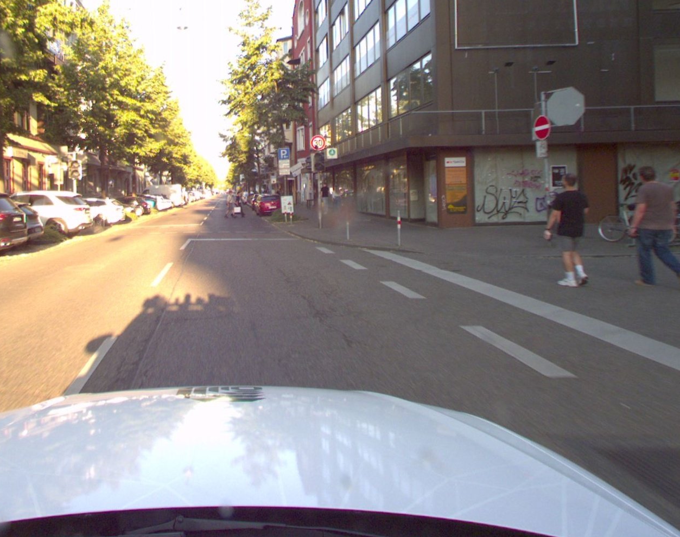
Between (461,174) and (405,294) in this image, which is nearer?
(405,294)

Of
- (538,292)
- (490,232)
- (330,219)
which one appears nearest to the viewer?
(538,292)

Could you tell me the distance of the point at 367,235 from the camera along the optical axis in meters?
17.7

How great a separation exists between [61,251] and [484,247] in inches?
440

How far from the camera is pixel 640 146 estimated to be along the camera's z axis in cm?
2041

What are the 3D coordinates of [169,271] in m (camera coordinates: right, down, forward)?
(-3.29, 0.10, 9.75)

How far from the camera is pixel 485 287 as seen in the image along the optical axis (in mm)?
8786

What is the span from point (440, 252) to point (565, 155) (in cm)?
852

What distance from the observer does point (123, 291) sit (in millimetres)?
7663

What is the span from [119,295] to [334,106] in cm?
3006

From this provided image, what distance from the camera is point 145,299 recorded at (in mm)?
7070

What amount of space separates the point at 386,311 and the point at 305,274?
3.03 metres

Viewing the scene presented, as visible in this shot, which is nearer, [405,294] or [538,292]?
[405,294]

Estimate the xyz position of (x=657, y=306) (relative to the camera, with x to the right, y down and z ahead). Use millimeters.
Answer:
(3680, 370, 7675)

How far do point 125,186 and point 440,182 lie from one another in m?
49.1

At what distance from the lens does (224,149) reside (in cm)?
5016

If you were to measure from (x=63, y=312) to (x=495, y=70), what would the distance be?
16930 millimetres

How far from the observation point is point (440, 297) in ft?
25.8

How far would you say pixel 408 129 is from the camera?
72.0 feet

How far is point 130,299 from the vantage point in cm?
711

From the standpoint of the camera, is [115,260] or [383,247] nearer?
[115,260]

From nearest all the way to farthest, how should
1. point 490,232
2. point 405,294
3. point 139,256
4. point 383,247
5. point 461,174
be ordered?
point 405,294 → point 139,256 → point 383,247 → point 490,232 → point 461,174

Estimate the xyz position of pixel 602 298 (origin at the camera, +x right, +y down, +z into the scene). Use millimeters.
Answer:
(3299, 308, 8157)
